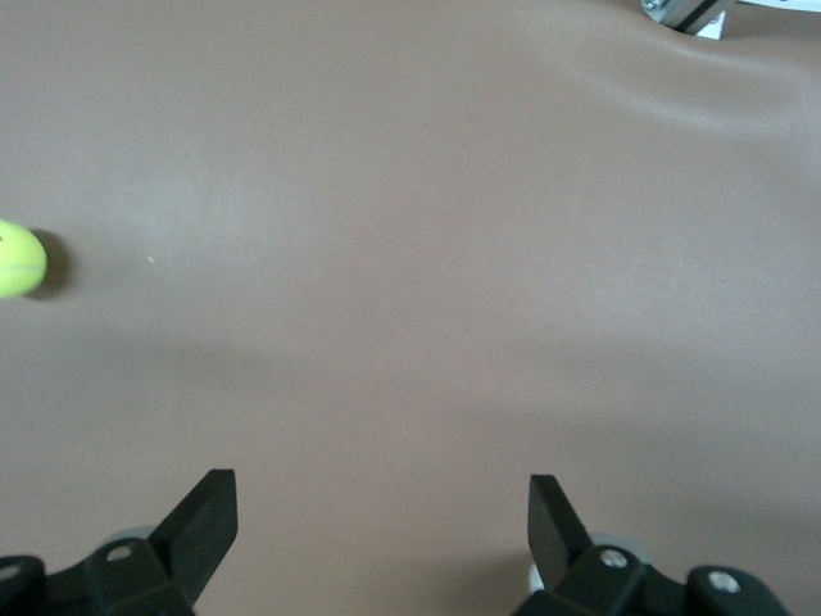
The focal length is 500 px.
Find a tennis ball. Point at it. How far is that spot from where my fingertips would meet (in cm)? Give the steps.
Where the fingertips would meet: at (383, 501), depth ≈ 16.4 cm
Tennis ball: at (21, 249), depth ≈ 43.2 cm
Forward = object depth − fingertip depth = 43.2 − 16.4 = 26.8 cm
Right of the fingertips ≈ -33.5 cm
Down from the fingertips ≈ -11.8 cm
Total distance = √(forward² + right² + down²) = √(26.8² + (-33.5)² + (-11.8)²) = 44.5 cm
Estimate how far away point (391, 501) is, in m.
0.493
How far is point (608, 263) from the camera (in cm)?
47.8
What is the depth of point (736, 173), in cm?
47.3
